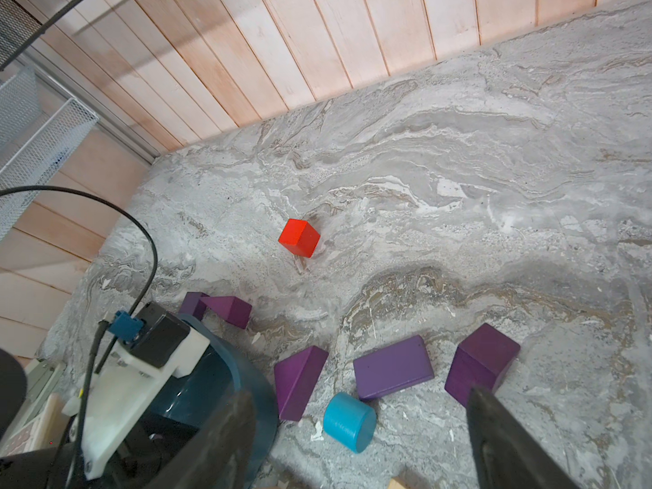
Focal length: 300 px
Input: Along the direction of approach, how far does the wedge lie ahead of the tips? No need to be exact.
Output: Around 4 inches
Input: lateral delta fingertips to the wedge
No need to be exact.
Output: Left: 2 inches
